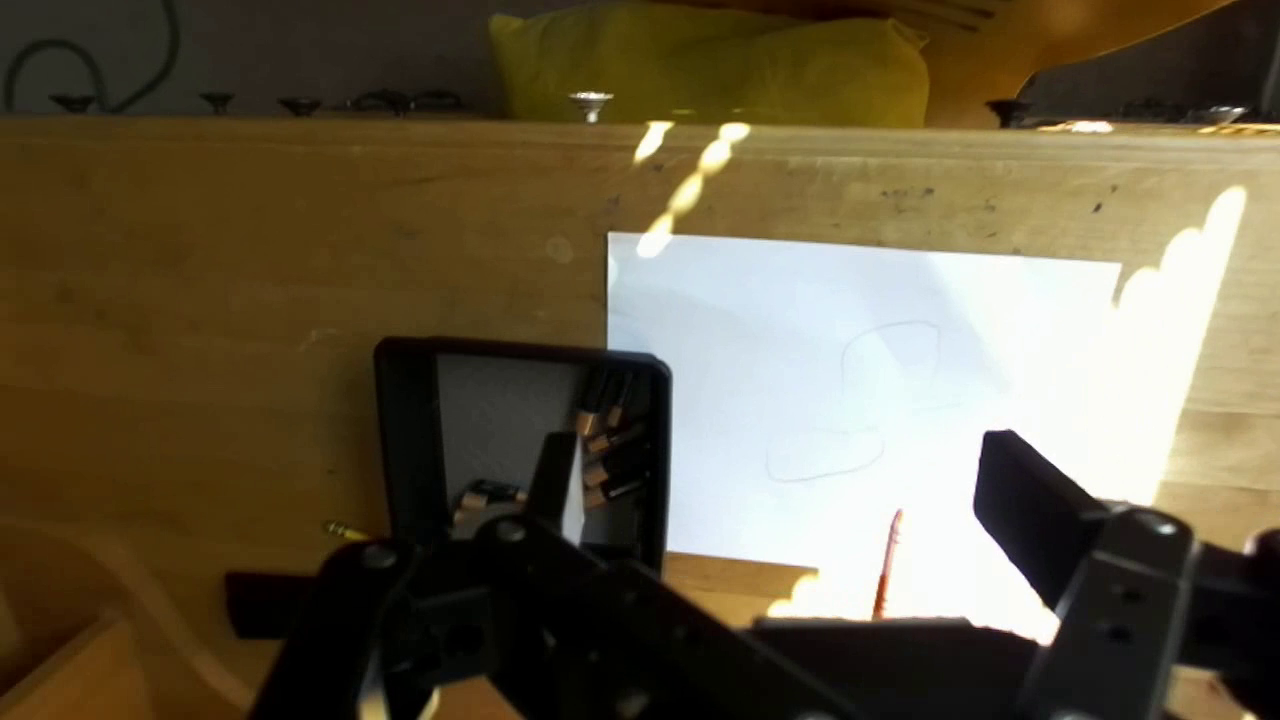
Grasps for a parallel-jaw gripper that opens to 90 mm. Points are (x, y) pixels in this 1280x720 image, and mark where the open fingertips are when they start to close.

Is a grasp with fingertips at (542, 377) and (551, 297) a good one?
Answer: Yes

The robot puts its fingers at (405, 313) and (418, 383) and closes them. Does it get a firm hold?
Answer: No

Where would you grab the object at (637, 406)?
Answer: [[567, 424], [582, 325]]

